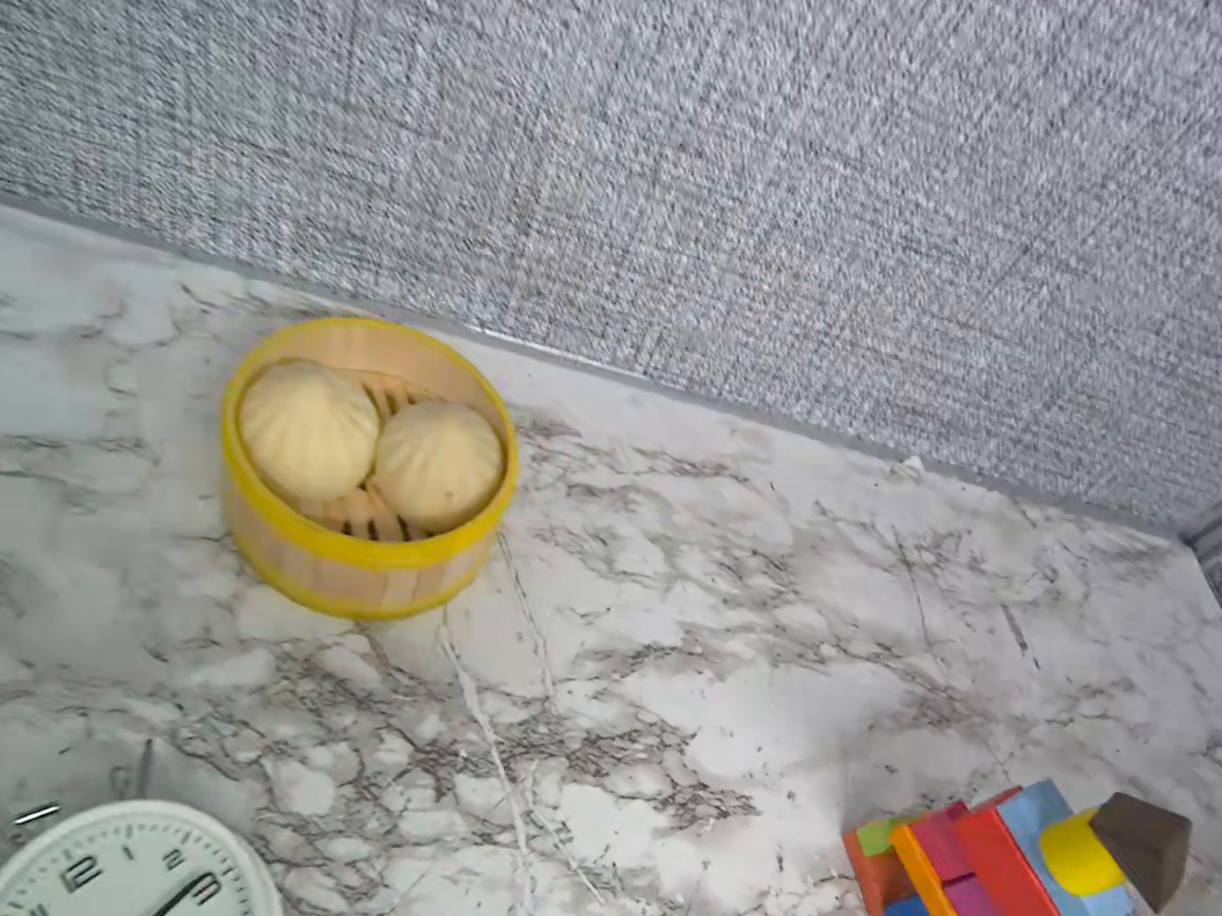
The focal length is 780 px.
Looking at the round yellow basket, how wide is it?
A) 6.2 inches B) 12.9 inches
A)
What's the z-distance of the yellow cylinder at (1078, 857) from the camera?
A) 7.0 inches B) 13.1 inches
B)
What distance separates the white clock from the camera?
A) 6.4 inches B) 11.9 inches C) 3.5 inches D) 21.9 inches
B)
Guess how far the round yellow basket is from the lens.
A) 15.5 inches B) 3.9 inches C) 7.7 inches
A)
